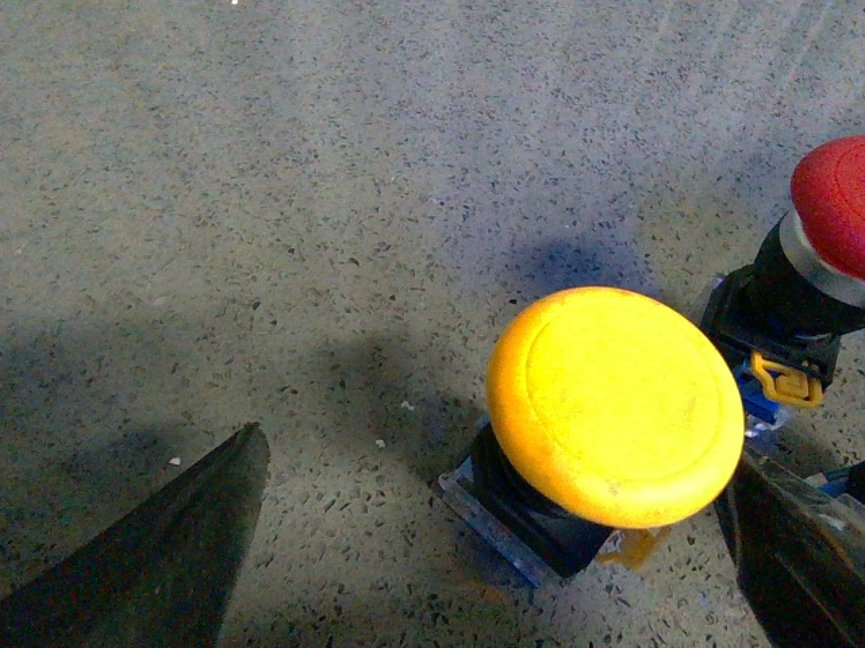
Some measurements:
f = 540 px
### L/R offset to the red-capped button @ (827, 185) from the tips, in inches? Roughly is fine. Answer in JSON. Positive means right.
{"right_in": 3}

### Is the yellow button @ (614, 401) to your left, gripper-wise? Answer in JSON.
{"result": false}

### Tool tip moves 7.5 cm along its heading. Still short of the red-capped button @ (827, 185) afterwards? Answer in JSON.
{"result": false}

